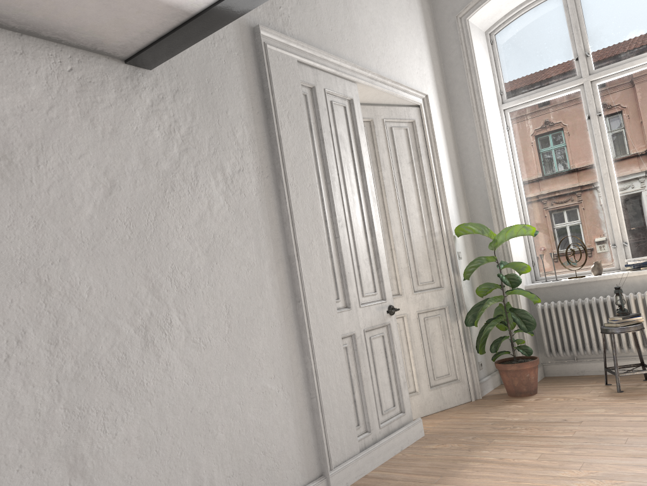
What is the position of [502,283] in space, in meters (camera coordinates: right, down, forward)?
(1.66, 0.33, 5.19)

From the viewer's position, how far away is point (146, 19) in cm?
237

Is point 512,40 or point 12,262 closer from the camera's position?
point 12,262

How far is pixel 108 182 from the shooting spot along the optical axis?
253 centimetres

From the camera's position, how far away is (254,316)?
3.12 m

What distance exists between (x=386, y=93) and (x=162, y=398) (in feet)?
11.0

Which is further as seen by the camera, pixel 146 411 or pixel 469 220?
pixel 469 220

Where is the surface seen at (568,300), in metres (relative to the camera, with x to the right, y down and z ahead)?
(2.43, 0.53, 5.56)

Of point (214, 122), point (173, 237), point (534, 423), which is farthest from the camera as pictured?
point (534, 423)

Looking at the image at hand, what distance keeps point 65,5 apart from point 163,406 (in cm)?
173

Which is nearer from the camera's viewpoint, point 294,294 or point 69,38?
point 69,38

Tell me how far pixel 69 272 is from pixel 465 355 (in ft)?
12.5

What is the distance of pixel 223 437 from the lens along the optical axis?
2800 millimetres

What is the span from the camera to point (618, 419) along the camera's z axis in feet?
12.9

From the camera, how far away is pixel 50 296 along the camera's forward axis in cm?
224

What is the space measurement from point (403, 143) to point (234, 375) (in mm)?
3077

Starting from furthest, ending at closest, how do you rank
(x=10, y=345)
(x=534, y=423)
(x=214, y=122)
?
1. (x=534, y=423)
2. (x=214, y=122)
3. (x=10, y=345)

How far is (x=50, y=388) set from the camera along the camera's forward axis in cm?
217

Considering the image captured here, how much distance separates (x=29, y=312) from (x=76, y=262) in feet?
0.93

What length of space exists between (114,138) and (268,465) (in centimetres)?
185

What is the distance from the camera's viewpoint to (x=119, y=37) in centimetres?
248

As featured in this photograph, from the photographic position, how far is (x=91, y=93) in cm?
254

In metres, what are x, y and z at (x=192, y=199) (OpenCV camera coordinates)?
(-0.68, -0.25, 2.91)
